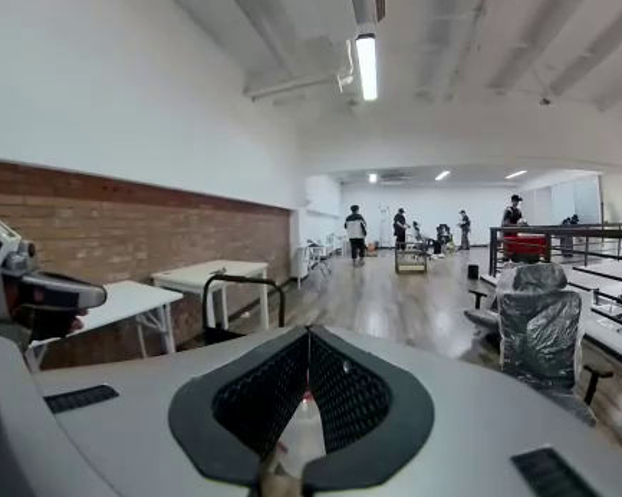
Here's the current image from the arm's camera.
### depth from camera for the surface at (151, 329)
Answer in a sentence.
The picture puts the surface at (151, 329) at a depth of 1.4 meters.

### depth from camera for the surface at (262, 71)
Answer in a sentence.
The picture puts the surface at (262, 71) at a depth of 2.2 meters.

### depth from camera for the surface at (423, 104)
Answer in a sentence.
The picture puts the surface at (423, 104) at a depth of 3.1 meters.

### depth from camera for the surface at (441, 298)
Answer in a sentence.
The picture puts the surface at (441, 298) at a depth of 2.9 meters.

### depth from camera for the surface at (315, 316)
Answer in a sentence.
The picture puts the surface at (315, 316) at a depth of 2.6 meters.

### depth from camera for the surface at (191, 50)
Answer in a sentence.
The picture puts the surface at (191, 50) at a depth of 1.3 meters.

